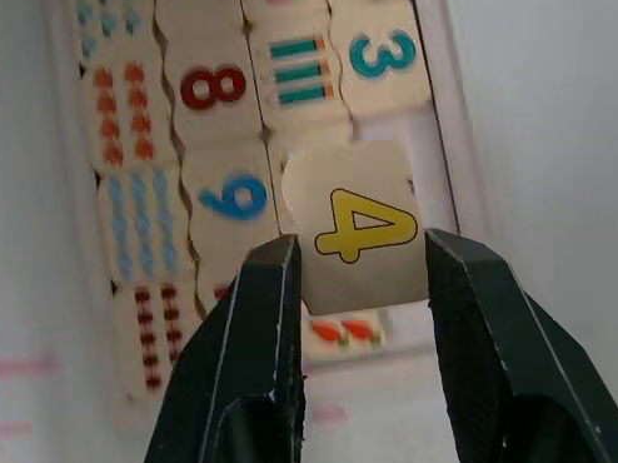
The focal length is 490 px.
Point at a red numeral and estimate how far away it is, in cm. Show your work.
Pixel: (228, 91)
Edges: (180, 90), (245, 86)
Size in the image = √((245 − 180)² + (90 − 86)²) = 65 px
True size ≈ 2.1 cm
Depth = focal length × true size / size in the image = 490 × 2.1 / 65 = 15.8 cm
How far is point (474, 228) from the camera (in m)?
0.156
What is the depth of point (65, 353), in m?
0.161
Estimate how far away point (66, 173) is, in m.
0.161
